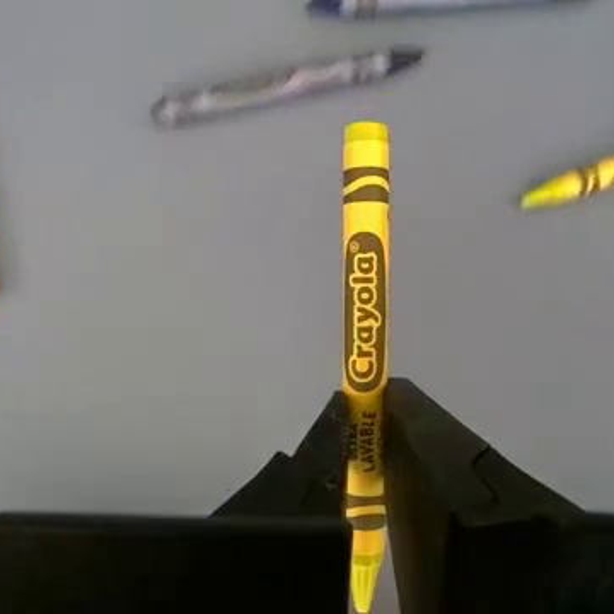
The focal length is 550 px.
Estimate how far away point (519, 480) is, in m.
0.067
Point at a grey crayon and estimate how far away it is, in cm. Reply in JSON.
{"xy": [260, 91], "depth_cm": 19.0}
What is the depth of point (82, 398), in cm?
22.2
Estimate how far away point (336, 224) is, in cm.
19.8
